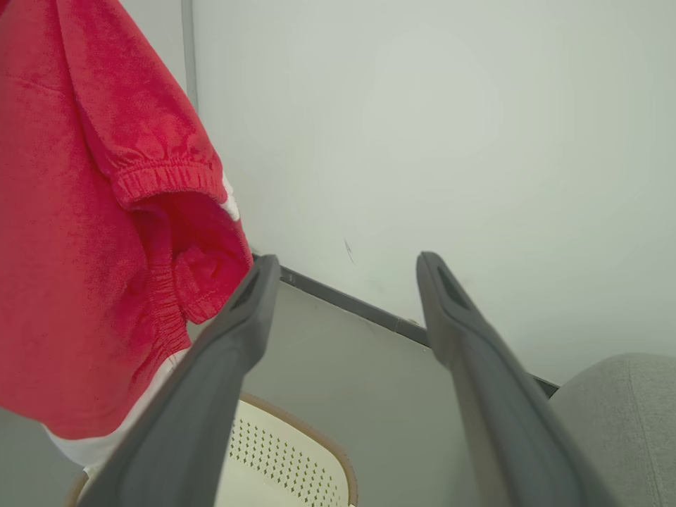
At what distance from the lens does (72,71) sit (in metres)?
0.152

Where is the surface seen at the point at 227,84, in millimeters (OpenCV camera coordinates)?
(-272, -413, 842)

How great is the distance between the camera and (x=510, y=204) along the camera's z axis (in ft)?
2.131

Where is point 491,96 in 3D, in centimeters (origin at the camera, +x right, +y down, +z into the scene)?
(26.1, -26.7, 59.7)

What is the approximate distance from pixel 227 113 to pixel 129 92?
784 millimetres

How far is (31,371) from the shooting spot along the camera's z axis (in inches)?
6.57

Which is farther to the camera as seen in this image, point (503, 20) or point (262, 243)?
point (262, 243)

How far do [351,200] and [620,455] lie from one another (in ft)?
2.027

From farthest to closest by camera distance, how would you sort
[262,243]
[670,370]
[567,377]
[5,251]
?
[262,243] > [567,377] > [670,370] > [5,251]

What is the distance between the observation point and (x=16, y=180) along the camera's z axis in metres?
0.153

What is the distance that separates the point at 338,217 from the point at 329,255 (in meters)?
0.110

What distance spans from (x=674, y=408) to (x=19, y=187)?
54.8 centimetres

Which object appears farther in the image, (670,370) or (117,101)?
(670,370)

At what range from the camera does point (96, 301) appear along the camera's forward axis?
174 millimetres

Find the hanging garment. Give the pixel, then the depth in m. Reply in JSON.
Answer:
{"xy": [63, 232], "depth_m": 0.163}

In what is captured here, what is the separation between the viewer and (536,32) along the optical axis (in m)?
0.534

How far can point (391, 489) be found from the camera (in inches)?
22.75

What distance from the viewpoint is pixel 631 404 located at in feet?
1.191
